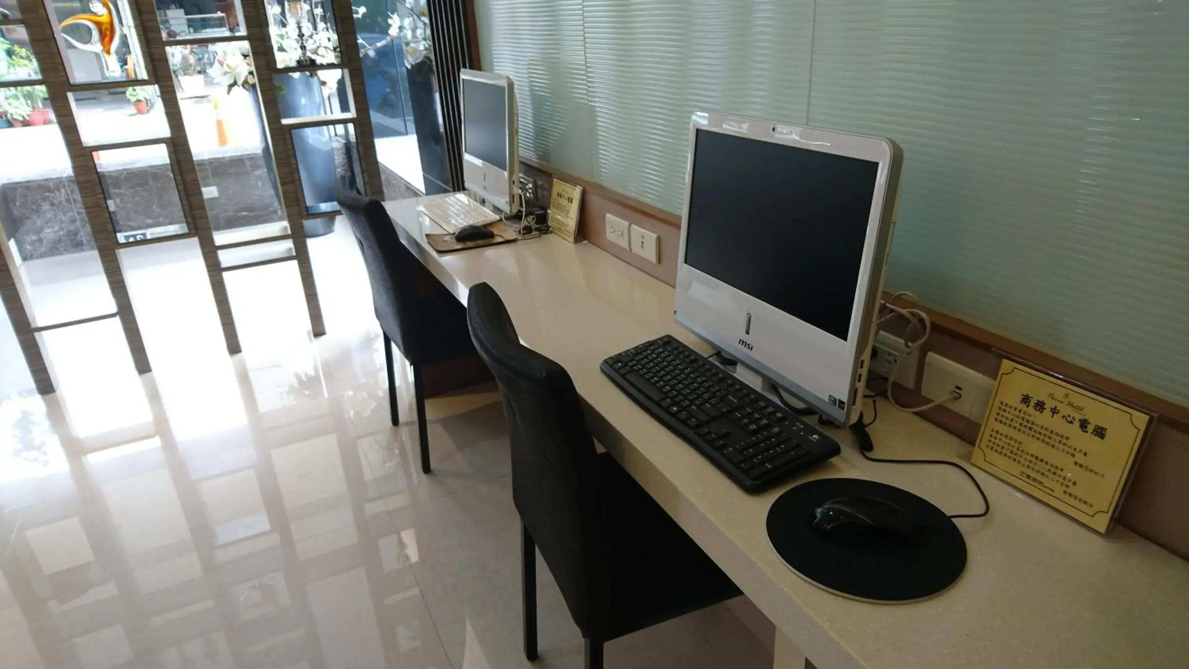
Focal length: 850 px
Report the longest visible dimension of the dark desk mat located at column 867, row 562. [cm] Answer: 22
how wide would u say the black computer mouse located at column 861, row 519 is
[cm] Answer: 5
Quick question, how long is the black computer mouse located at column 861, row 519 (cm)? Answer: 11
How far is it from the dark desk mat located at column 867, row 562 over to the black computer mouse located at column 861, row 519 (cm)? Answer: 4
